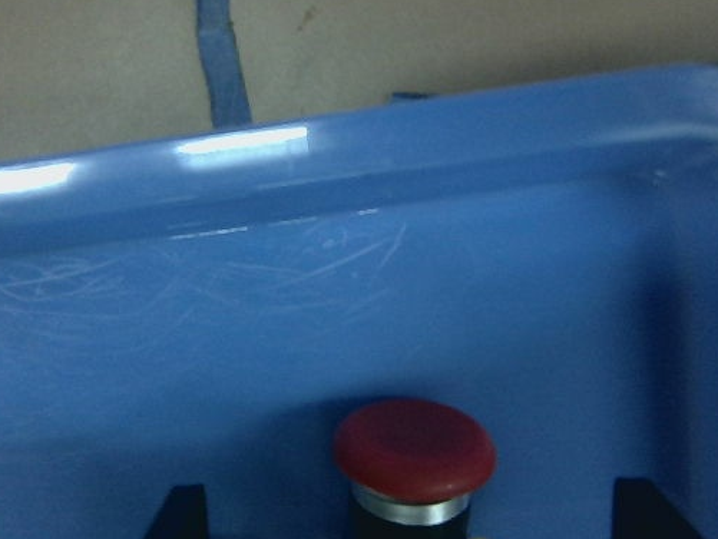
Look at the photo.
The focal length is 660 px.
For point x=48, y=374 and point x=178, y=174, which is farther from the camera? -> Point x=48, y=374 is deeper.
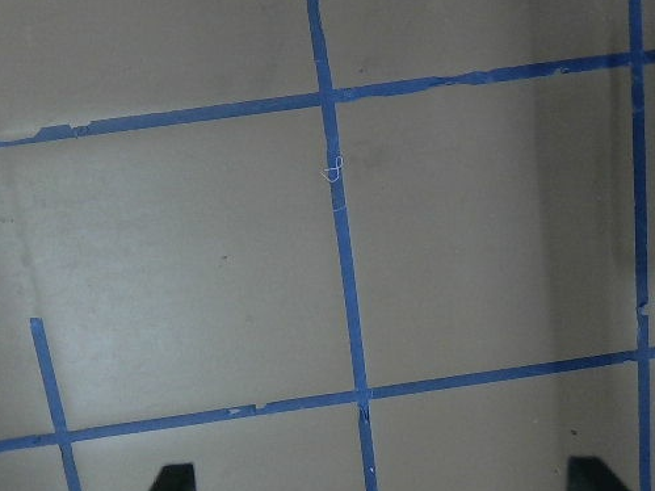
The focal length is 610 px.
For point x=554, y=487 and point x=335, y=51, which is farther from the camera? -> Point x=554, y=487 is deeper.
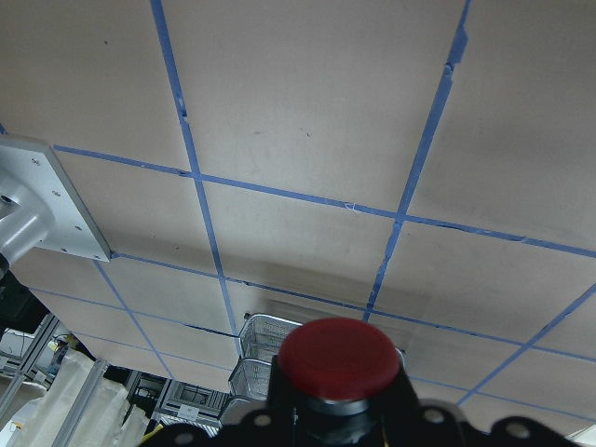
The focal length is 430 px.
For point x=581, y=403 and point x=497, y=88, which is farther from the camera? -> Point x=581, y=403 is deeper.
